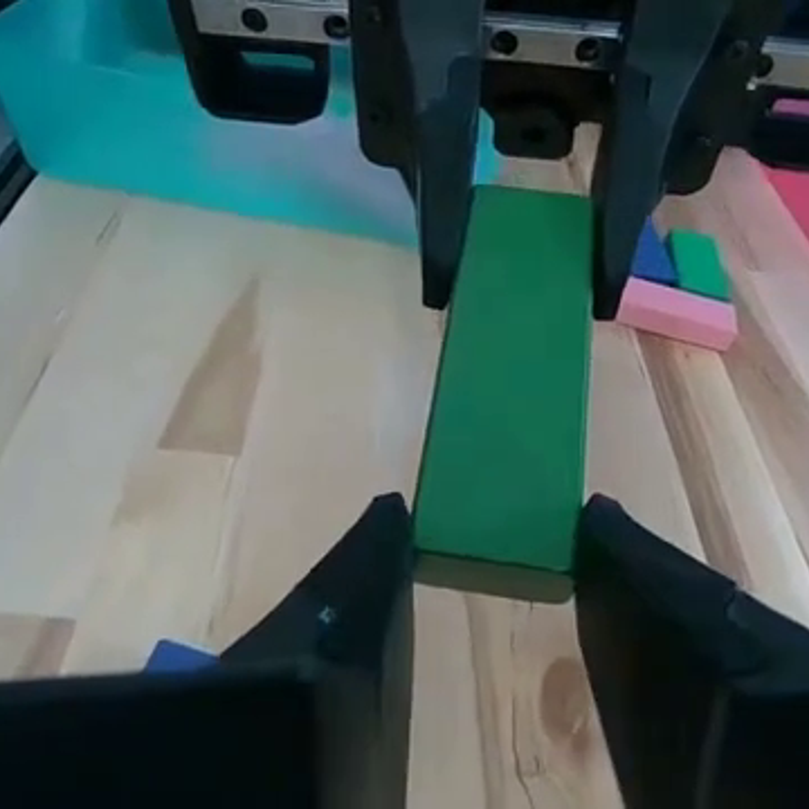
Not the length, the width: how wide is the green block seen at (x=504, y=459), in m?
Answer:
Around 0.02 m
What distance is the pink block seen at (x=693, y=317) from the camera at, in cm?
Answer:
Around 37 cm
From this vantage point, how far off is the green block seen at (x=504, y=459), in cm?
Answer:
Around 10 cm
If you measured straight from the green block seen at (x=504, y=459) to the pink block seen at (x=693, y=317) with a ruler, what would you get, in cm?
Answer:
Around 29 cm
